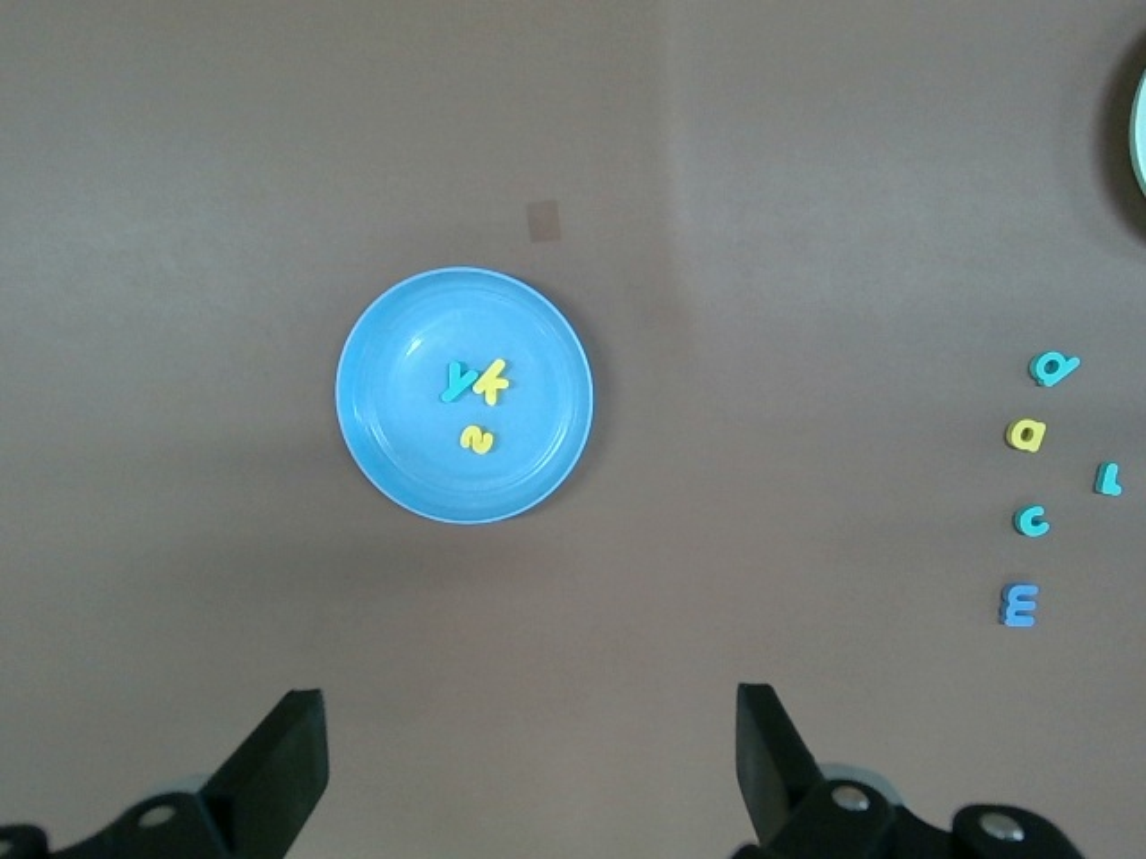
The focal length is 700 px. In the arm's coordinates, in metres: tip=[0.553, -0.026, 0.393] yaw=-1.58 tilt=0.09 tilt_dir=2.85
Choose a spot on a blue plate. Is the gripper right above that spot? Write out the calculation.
Blue plate: pixel (407, 407)
Going straight down, the gripper lands at: (577, 434)
Offset right in the image ≈ -0.135 m
Offset up in the image ≈ 0.023 m
Image right, in the arm's axes = (cos(yaw), sin(yaw)) = (cos(-1.58), sin(-1.58)) = (-0.009, -1.000)
Image up, in the arm's axes = (-sin(yaw), cos(yaw)) = (1.000, -0.009)
Move = offset right × image right + offset up × image up = -0.135 × (-0.009, -1.000) + 0.023 × (1.000, -0.009) = (0.024, 0.135) m
Target = tip + move = (0.553, -0.026) + (0.024, 0.135) = (0.577, 0.109) m
Distance to move = √(0.024² + 0.135²) = 0.137 m
Lined up (within 0.02 m)? 0.137 ≥ 0.02, so no
